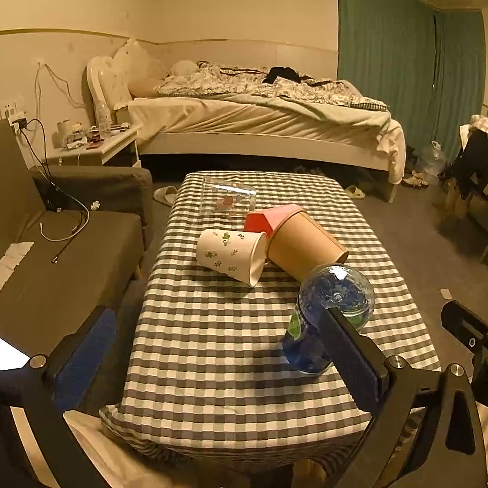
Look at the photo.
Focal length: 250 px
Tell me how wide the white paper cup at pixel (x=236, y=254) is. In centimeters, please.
5.8 cm

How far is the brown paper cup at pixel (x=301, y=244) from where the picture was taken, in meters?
0.301 m

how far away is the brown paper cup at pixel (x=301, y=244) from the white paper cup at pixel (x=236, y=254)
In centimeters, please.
8.3 cm

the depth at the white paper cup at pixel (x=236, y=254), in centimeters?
30.4 cm

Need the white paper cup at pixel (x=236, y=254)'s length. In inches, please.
3.8 in

